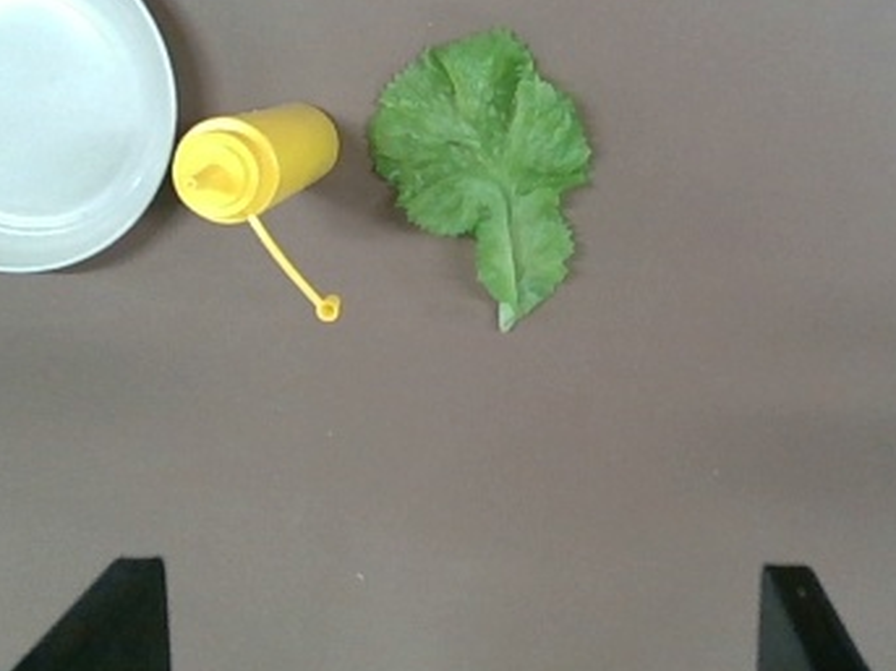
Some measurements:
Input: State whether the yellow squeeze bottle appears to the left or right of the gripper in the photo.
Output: left
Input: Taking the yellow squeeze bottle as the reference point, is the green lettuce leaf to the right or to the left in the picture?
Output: right
